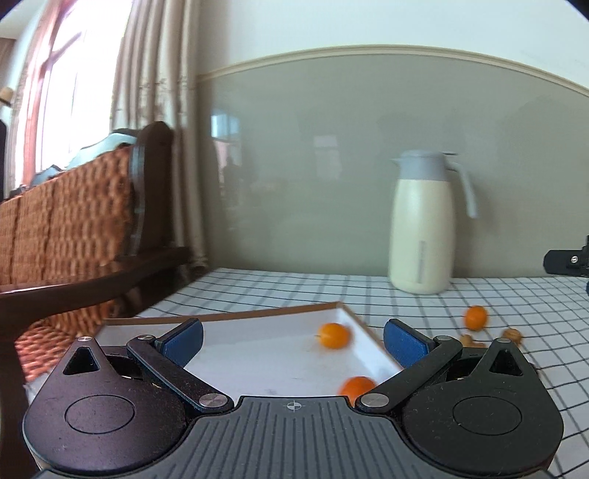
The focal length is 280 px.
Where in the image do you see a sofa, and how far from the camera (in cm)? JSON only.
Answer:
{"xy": [66, 228], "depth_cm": 62.2}

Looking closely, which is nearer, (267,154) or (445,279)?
(445,279)

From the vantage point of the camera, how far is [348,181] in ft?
1.998

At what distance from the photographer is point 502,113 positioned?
18.14 inches

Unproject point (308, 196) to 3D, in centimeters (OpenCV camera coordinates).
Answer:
(3.4, -13.7, 64.1)

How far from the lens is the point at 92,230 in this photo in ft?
1.888

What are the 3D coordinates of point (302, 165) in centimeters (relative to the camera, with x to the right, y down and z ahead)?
(1.8, -21.2, 63.0)

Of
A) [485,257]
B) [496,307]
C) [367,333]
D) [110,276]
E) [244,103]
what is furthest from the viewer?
[244,103]

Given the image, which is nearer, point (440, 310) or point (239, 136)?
point (440, 310)

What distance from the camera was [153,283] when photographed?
0.578 meters

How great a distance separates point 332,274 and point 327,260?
36 mm

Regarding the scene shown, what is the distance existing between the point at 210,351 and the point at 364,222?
44.3 cm

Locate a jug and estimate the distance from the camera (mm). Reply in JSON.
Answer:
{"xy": [422, 228], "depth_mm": 455}

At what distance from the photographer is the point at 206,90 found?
648 millimetres

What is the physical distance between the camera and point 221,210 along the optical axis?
2.330 feet

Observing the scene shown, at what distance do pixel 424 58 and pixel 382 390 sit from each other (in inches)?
28.61

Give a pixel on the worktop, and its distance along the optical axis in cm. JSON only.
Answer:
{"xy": [280, 291], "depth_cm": 53.7}

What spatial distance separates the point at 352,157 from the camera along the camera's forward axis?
1.950ft

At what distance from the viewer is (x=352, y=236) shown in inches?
24.85

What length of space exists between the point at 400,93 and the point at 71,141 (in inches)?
57.27

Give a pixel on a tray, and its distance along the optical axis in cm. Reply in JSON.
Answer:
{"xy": [258, 354], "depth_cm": 32.0}
